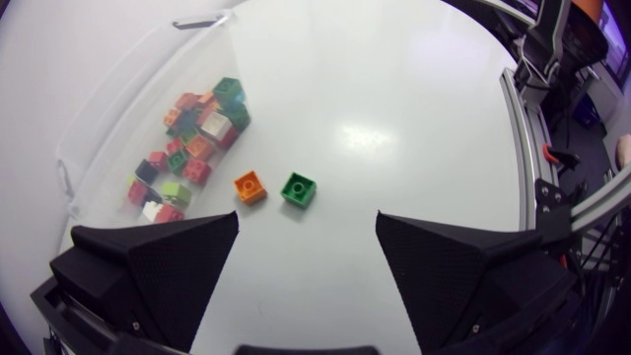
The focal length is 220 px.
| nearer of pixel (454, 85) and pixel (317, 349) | Pixel (317, 349). |
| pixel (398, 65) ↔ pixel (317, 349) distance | 468 mm. |
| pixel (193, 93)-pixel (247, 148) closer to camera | Pixel (193, 93). |
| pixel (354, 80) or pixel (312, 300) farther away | Pixel (354, 80). |
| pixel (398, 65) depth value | 376 mm. |
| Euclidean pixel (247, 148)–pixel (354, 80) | 215 mm. |
